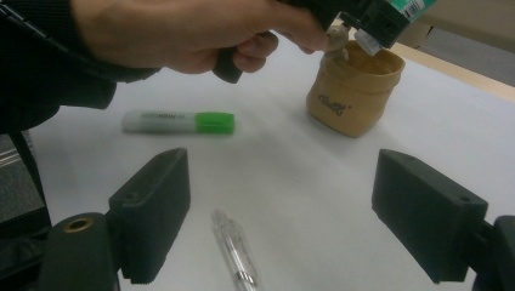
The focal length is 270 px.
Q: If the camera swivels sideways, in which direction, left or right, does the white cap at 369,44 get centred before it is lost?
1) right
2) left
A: 1
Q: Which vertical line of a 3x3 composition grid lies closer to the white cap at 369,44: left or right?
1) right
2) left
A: 1
